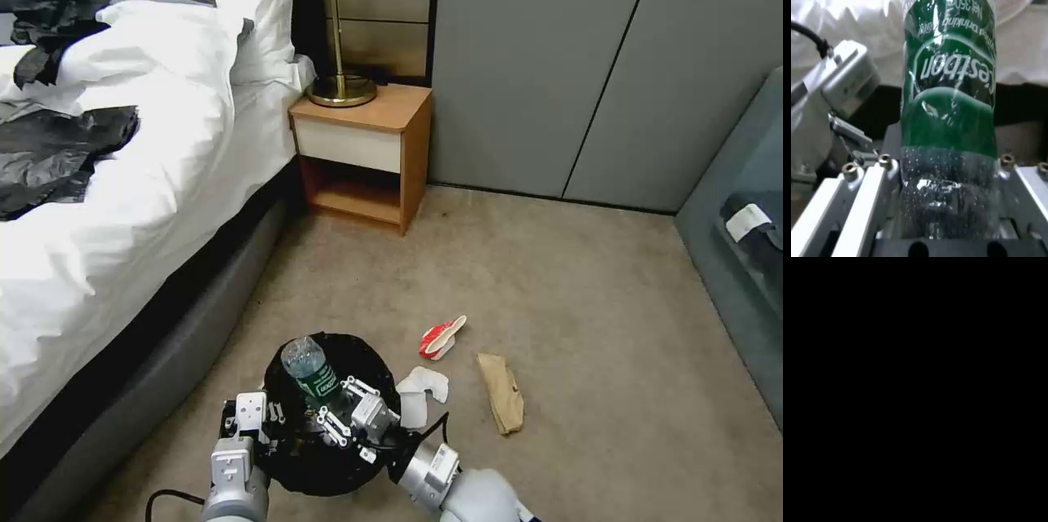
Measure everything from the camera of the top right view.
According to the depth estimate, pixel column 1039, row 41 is 0.601 m from the camera.
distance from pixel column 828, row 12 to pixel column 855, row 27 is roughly 0.054 m
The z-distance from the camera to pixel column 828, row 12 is 0.362 m.
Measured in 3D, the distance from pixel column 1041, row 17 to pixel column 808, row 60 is 0.727 m.
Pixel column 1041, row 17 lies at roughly 0.592 m from the camera.
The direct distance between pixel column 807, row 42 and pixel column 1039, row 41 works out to 0.713 m.
